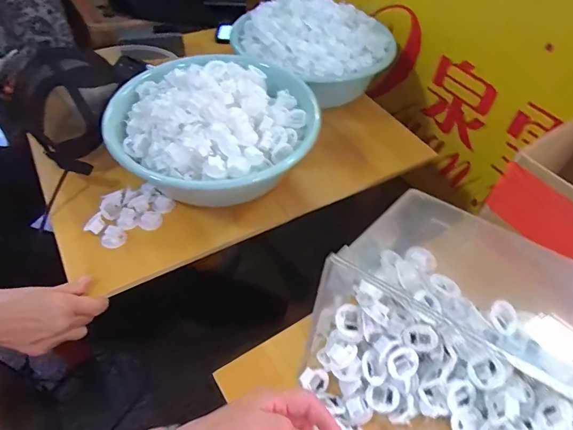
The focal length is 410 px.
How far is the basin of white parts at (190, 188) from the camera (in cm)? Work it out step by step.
Opposite edges: (101, 130), (320, 130)
Actual size ~ 32.7 cm
Size in pixels = 320 - 101 = 219 px
Depth = focal length * actual size / size in pixels = 410 * 32.7 / 219 = 61.2 cm
